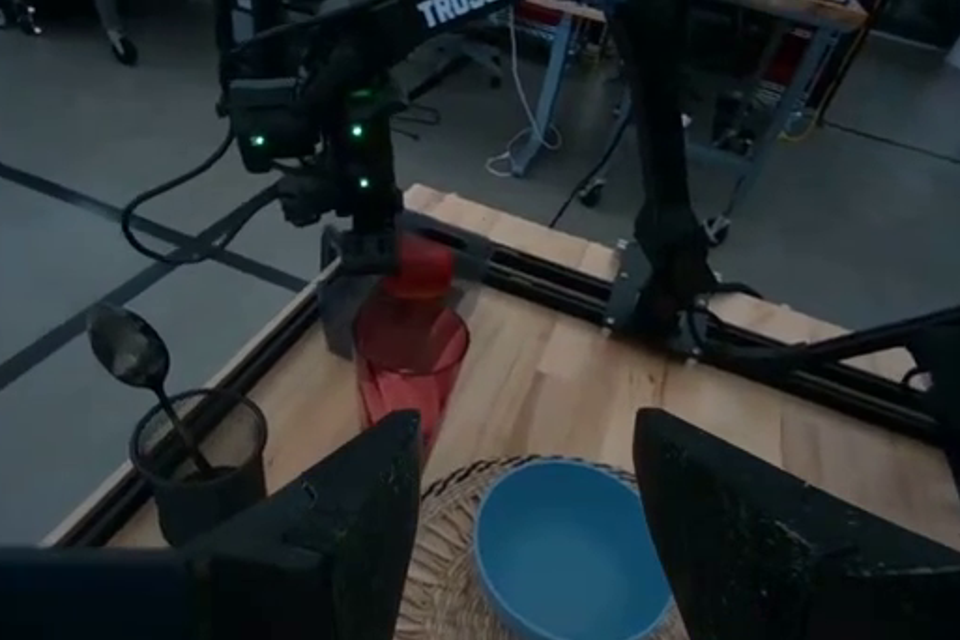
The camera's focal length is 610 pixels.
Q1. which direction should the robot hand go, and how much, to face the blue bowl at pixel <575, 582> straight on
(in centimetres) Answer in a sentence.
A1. For a straight-on approach to the blue bowl at pixel <575, 582>, shift the end effector 5.9 cm right and 28.8 cm down.

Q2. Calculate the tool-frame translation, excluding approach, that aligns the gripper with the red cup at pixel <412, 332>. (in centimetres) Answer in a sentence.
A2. The sideways and vertical offset from the gripper's axis to the red cup at pixel <412, 332> is 7.1 cm left and 11.2 cm down.

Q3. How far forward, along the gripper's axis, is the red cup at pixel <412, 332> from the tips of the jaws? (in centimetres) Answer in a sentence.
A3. Only counting the approach direction, the red cup at pixel <412, 332> is forward of the fingertip plane by 37.2 cm.

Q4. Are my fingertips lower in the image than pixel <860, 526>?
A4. No.

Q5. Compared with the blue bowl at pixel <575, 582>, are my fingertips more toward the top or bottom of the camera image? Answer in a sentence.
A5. The fingertips are nearer the top of the camera image than the blue bowl at pixel <575, 582>.

